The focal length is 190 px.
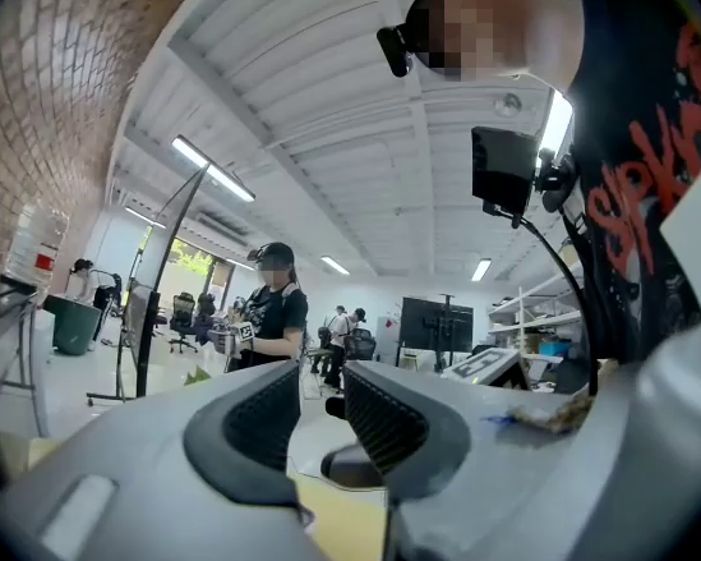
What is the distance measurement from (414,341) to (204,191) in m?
4.022

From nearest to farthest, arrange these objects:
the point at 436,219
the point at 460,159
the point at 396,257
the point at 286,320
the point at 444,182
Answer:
the point at 286,320, the point at 460,159, the point at 444,182, the point at 436,219, the point at 396,257

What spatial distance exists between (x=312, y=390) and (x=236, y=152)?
11.601 feet

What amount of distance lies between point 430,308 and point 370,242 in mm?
1900

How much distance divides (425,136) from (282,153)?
1552 mm

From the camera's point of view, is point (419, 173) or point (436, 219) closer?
point (419, 173)

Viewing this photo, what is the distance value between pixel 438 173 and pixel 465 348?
247.8 cm

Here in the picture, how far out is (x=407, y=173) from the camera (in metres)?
2.009

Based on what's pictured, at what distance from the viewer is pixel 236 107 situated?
4.004 ft

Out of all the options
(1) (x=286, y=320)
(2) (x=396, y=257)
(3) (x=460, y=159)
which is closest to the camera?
(1) (x=286, y=320)

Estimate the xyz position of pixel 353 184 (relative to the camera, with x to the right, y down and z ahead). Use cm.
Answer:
(4.1, -126.9, 237.1)

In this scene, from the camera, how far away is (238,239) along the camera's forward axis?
14.293ft

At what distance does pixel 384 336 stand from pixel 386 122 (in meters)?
4.030

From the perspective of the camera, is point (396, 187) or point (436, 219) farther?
point (436, 219)

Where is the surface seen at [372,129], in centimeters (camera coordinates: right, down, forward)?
(22.2, -144.2, 153.7)

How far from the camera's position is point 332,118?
4.592 ft

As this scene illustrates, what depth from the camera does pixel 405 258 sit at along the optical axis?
4.528 m

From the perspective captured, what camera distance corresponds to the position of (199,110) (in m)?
1.276

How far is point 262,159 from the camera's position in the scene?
2.047 metres

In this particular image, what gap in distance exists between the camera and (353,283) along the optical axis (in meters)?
5.070

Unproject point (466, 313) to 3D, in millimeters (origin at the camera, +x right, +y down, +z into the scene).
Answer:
(1804, 537, 2764)

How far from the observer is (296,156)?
1.988 m

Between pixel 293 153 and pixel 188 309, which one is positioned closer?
pixel 293 153
